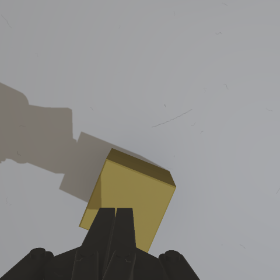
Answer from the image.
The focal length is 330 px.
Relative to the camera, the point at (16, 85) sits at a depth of 21.7 centimeters.
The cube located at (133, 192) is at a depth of 18.3 centimeters.
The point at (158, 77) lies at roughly 21.7 centimeters from the camera.
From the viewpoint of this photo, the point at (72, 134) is 22.1 centimeters away.
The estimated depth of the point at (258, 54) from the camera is 21.6 centimeters.
